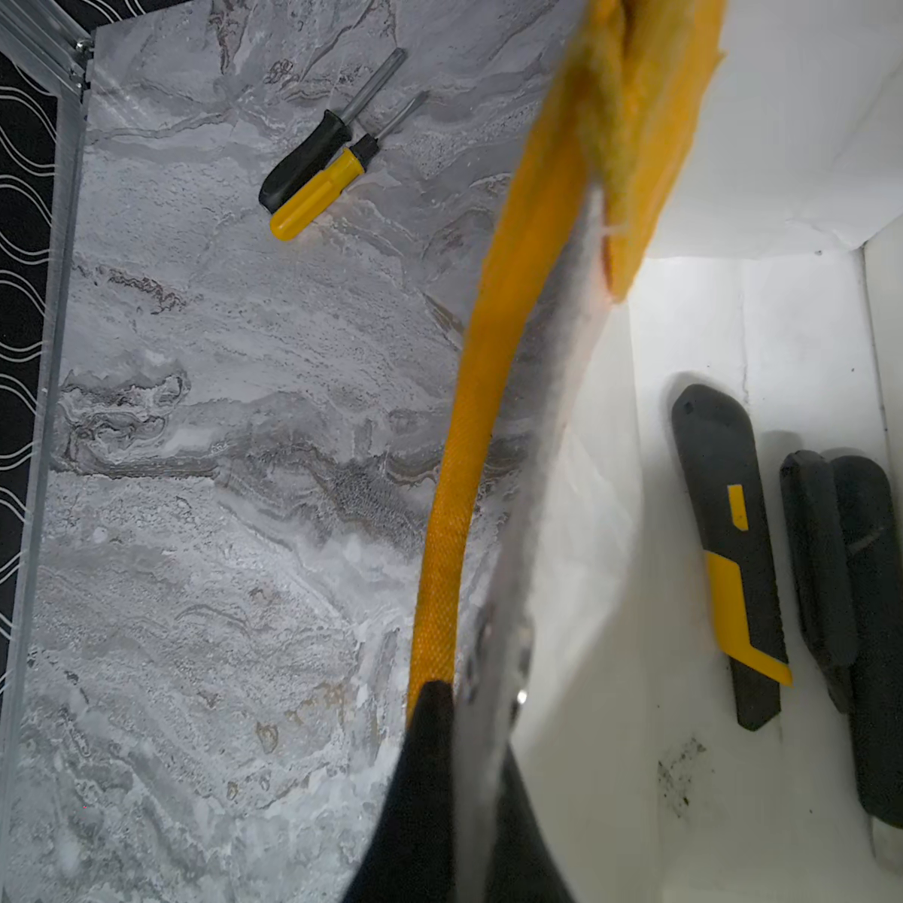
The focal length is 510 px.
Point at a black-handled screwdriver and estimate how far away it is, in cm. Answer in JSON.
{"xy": [323, 142], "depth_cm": 34.5}
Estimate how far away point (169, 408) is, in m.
0.352
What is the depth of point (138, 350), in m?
0.368
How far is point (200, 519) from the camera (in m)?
0.330
